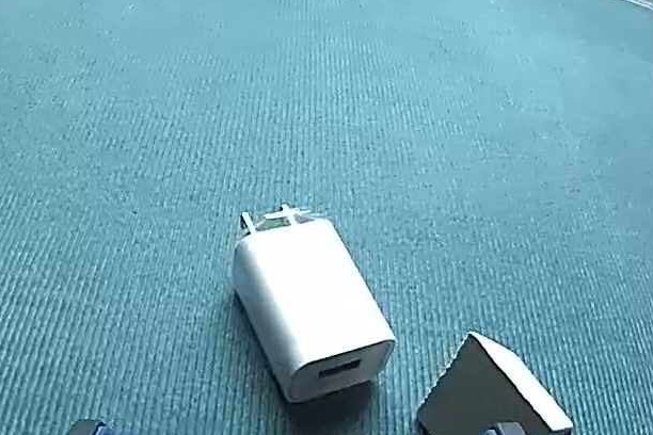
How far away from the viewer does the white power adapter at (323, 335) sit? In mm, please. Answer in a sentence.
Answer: The white power adapter at (323, 335) is at a depth of 158 mm.
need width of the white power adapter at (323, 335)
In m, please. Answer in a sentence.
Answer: For the white power adapter at (323, 335), the width is 0.030 m.
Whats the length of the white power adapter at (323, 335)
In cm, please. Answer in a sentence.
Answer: From one end to the other, the white power adapter at (323, 335) is roughly 5.2 cm.
